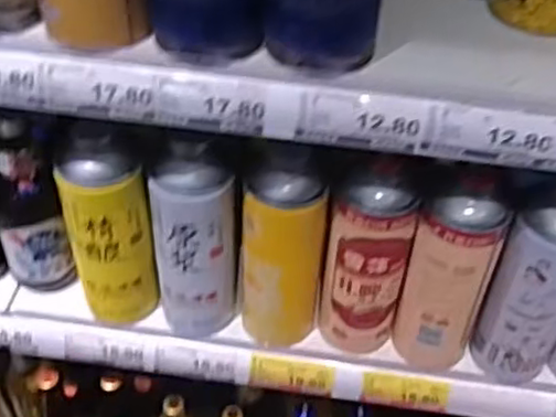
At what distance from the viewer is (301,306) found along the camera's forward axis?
29.15 inches

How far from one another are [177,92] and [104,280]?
0.268 meters

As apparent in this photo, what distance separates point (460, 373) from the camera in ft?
2.514

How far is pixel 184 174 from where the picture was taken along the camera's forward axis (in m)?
0.645

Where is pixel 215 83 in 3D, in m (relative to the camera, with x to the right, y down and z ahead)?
(-0.045, -0.093, 0.531)

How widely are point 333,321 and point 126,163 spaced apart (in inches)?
10.62

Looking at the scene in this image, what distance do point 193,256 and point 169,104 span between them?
0.639 ft

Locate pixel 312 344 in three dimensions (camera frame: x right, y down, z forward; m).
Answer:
(0.037, 0.143, 0.779)

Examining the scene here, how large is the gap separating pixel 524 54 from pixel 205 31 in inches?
9.58

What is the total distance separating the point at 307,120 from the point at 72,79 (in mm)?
178

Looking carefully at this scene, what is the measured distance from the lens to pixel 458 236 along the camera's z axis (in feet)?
2.069

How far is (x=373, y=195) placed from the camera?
64.8 cm

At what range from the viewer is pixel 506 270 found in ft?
2.215

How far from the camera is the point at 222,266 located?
0.719 m

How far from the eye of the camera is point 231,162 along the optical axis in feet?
2.138

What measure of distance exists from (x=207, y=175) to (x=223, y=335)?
8.66 inches

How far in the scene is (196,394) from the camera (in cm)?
96.4

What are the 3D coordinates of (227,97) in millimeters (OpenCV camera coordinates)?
(-37, -83, 533)
